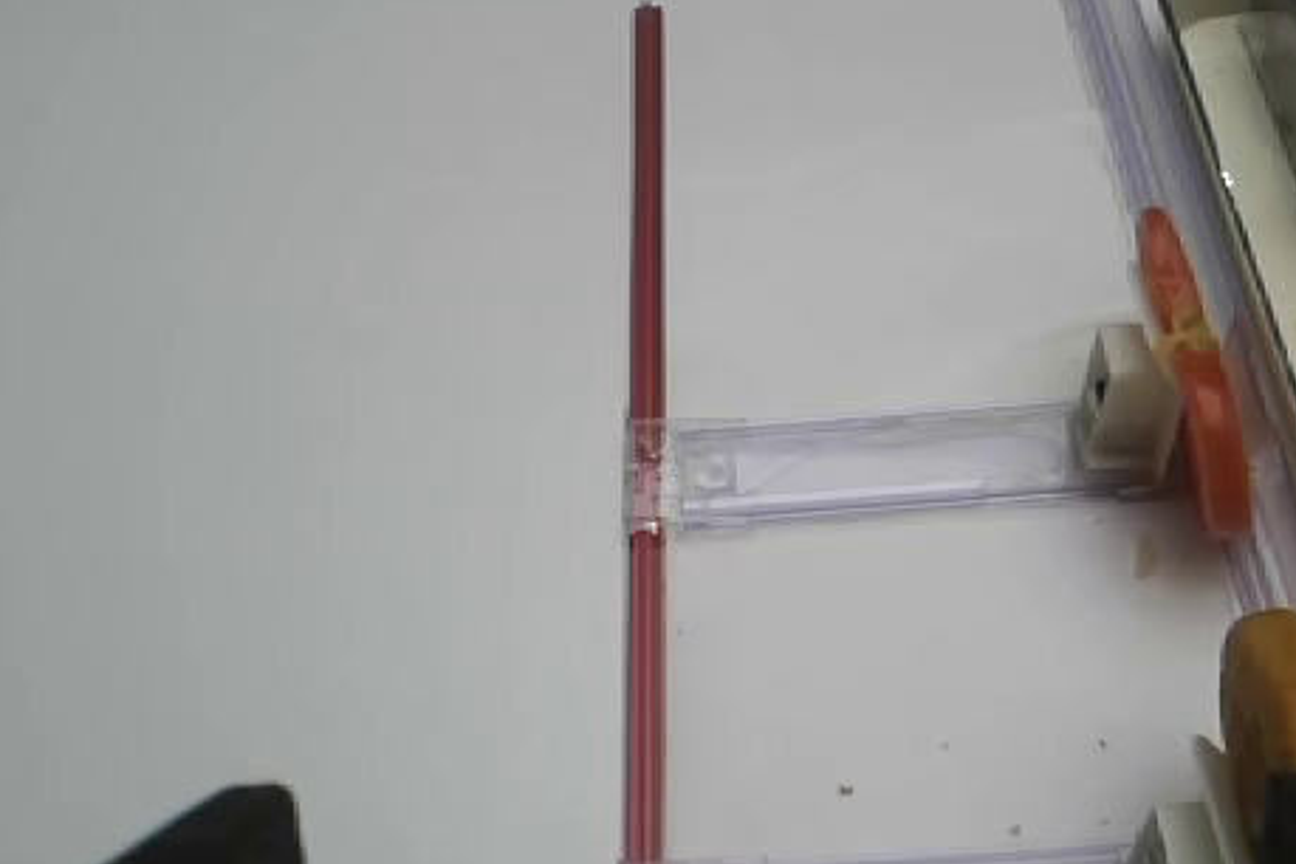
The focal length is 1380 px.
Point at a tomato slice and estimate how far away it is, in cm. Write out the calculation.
Position in the image: (1209, 410)
Endpoints: (1198, 350), (1230, 534)
Span in the image = sqrt((1230 - 1198)**2 + (534 - 350)**2) = 187 px
Physical span ~ 4.6 cm
Distance from the camera = focal length * physical span / span in the image = 1380 * 4.6 / 187 = 33.9 cm
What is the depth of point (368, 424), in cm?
42.6
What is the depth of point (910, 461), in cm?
40.6
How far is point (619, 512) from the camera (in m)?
0.402
